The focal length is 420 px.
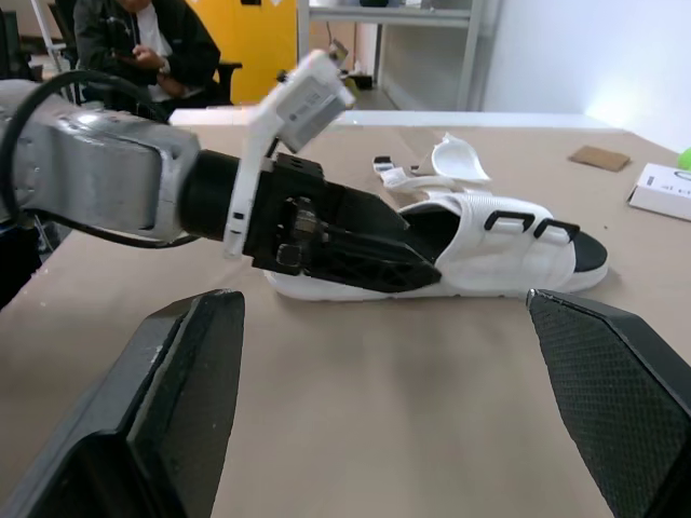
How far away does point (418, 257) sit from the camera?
0.775 ft

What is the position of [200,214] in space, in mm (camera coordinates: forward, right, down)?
(220, -76, -26)

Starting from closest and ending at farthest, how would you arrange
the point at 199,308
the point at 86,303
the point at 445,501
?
the point at 199,308 → the point at 445,501 → the point at 86,303

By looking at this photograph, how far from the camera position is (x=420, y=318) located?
28.0 centimetres

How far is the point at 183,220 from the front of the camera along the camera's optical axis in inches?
8.79

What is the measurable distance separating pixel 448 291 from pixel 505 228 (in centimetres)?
5.7

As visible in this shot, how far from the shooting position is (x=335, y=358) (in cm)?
24.9

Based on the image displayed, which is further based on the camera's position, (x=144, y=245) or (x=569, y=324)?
(x=144, y=245)

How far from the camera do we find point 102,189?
0.206 meters

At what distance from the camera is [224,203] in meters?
0.219

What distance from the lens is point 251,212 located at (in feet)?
0.705

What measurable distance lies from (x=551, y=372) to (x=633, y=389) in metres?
0.028

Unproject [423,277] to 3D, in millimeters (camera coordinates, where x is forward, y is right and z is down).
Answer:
(242, 44, 8)

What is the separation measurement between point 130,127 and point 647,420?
230 mm

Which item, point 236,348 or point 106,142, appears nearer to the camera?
point 236,348

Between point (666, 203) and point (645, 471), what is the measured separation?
485 mm

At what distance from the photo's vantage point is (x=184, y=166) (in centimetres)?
21.3

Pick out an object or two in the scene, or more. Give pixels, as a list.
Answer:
- yellow panel [254, 32]
- seated person [141, 44]
